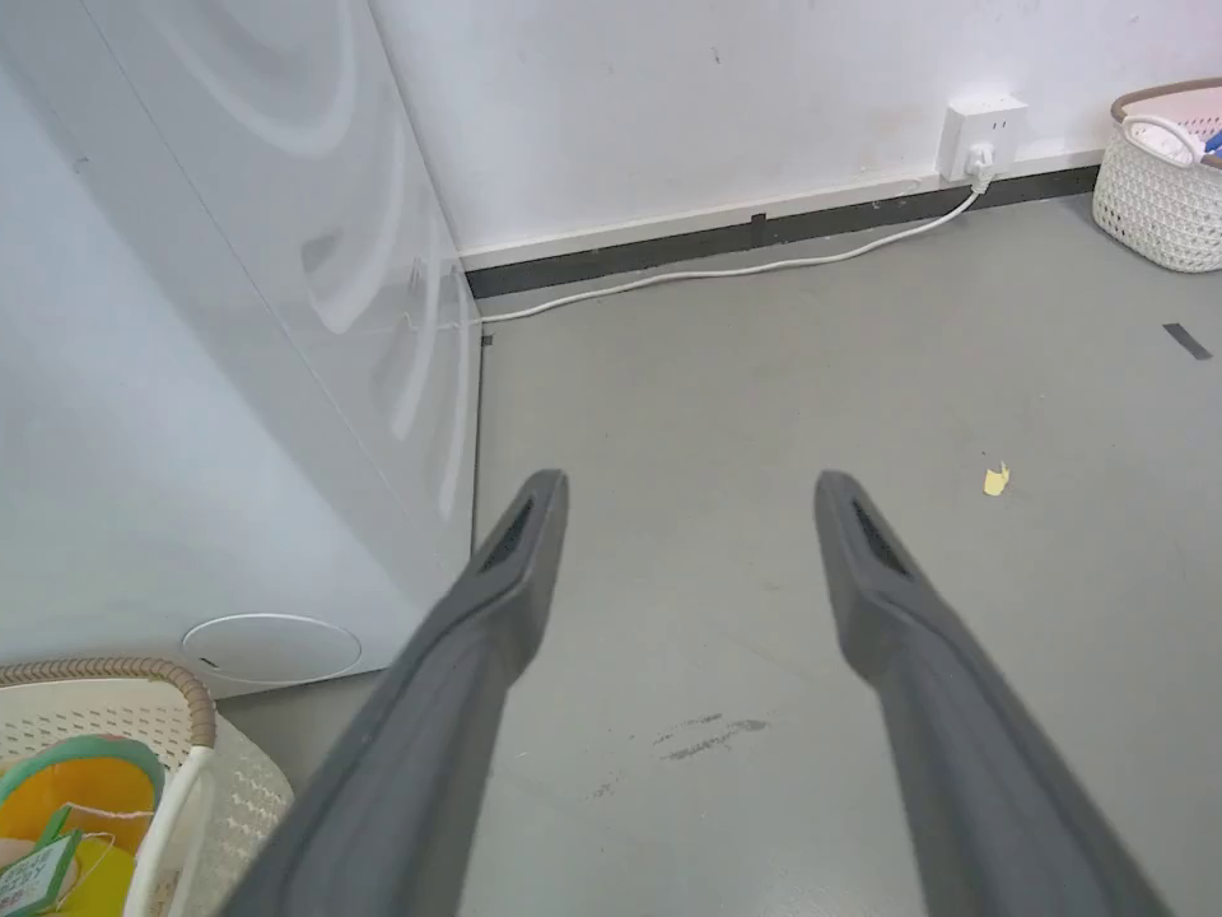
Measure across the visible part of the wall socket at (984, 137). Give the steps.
Physical size ≈ 11.3 cm
Edges: (941, 137), (1025, 137)
Size in pixels = 1025 - 941 = 84 px
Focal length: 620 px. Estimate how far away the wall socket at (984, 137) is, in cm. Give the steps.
Distance = focal length * physical size / size in pixels = 620 * 11.3 / 84 = 83.4 cm
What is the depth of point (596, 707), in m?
0.49
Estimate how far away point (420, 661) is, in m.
0.07
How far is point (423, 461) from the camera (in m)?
0.50
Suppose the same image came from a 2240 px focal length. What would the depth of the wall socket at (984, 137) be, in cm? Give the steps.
Distance = focal length * physical size / size in pixels = 2240 * 11.3 / 84 = 301.3 cm
